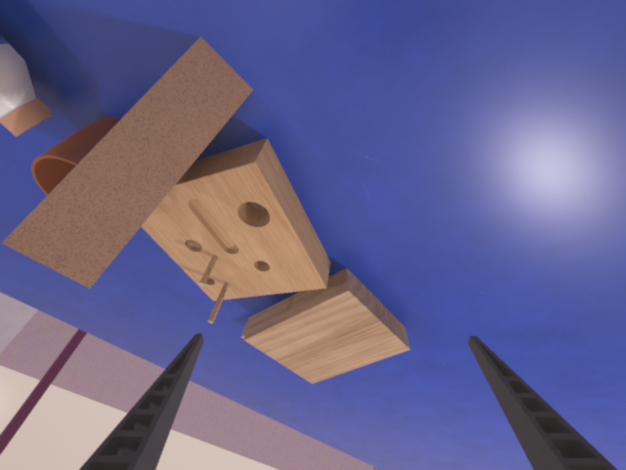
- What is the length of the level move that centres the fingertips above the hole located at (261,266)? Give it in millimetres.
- 136 millimeters
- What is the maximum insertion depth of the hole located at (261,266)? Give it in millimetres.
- 10 millimeters
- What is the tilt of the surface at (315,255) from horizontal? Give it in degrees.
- 90°
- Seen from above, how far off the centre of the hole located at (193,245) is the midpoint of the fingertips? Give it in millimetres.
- 168 millimeters
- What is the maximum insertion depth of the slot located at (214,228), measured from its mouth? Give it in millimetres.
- 5 millimeters
